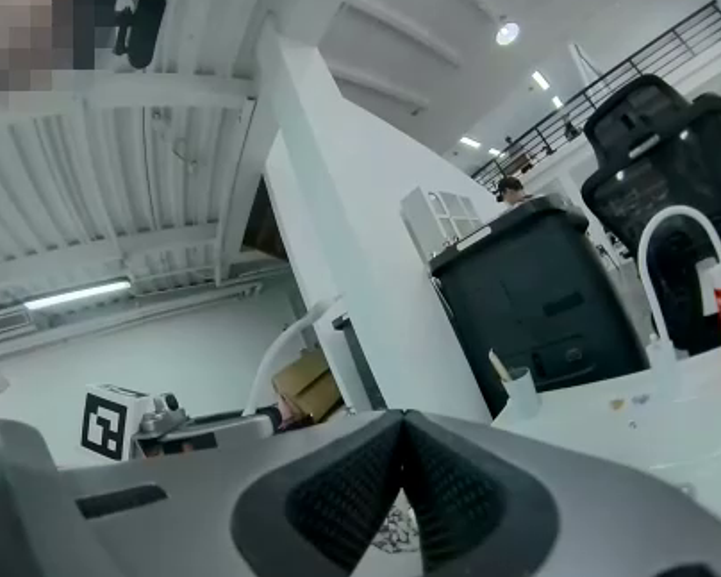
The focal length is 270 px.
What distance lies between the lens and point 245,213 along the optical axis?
253.1 cm

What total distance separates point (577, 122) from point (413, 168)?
408.6 cm

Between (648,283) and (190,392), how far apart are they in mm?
4337

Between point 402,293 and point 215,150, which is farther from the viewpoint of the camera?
point 215,150

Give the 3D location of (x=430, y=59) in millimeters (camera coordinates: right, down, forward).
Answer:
(1269, -4626, 4309)

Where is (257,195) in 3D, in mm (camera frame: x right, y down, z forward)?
(-1018, -896, 2531)

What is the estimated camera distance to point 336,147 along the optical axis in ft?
3.048

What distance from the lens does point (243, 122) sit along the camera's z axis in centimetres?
155.9

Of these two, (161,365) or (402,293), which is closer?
(402,293)

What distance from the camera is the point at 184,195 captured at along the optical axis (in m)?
2.280

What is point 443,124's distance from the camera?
5524mm

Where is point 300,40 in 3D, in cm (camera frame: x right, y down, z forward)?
(-35.7, -127.6, 110.5)

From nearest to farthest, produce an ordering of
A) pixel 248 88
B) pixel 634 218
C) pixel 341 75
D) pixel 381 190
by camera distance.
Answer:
pixel 634 218
pixel 381 190
pixel 248 88
pixel 341 75

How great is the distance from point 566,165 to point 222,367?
6.343 metres

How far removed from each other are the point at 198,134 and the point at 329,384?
2088mm

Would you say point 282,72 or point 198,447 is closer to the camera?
point 198,447

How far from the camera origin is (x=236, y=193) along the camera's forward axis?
2.225m

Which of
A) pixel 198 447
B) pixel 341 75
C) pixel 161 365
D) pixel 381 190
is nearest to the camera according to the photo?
pixel 198 447

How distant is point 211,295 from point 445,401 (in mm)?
3875

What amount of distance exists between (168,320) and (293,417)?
2.831 m

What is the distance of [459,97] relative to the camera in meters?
5.012

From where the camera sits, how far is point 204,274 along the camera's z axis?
3.684 metres

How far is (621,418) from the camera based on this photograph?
0.367 metres
